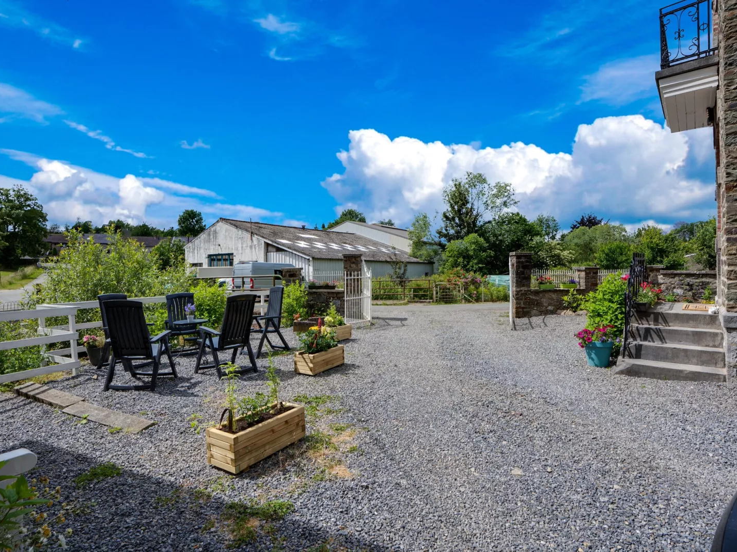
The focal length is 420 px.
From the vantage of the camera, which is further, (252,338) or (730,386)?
(252,338)

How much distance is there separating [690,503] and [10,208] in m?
58.7

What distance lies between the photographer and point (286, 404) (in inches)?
148

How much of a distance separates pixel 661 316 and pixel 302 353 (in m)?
5.36

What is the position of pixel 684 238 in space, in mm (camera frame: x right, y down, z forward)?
(32089, -3851, 42639)

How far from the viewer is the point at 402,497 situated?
2.80 meters

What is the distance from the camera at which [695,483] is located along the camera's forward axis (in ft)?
9.72

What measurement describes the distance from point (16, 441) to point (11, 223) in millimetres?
54891

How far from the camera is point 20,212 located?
148 feet

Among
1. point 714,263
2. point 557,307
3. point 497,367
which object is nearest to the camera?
point 497,367

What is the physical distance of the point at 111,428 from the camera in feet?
12.8

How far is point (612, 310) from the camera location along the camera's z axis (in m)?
6.60

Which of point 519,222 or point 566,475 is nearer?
point 566,475

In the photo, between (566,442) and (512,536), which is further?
(566,442)

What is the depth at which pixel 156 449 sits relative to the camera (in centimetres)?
350

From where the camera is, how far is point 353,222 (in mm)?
38875

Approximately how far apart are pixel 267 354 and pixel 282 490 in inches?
173

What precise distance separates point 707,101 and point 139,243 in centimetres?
1142

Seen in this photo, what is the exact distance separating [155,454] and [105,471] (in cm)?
37

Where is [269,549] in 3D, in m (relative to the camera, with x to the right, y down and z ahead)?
(-0.54, 1.49, 2.28)

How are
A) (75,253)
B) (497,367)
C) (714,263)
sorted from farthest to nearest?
(714,263) → (75,253) → (497,367)

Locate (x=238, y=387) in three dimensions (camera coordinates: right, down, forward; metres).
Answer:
(-1.62, 1.40, 5.23)

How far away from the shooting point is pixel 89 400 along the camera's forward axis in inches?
187
